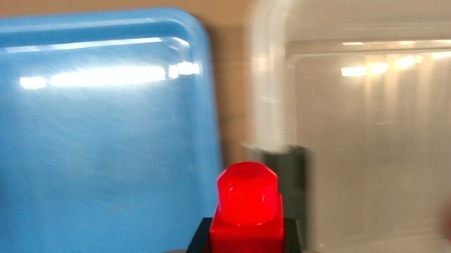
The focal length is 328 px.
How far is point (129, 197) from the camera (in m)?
0.367
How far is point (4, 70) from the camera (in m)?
0.334
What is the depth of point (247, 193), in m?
0.136
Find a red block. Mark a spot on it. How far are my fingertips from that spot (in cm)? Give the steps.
Where the fingertips would meet: at (248, 250), depth ≈ 16.4 cm
Red block: at (246, 233), depth ≈ 13.7 cm
Ahead = object depth − fingertip depth = 13.7 − 16.4 = -2.7 cm
Right of the fingertips ≈ 0.1 cm
Down from the fingertips ≈ -1.8 cm
Distance = √(ahead² + right² + down²) = √((-2.7)² + 0.1² + (-1.8)²) = 3.2 cm
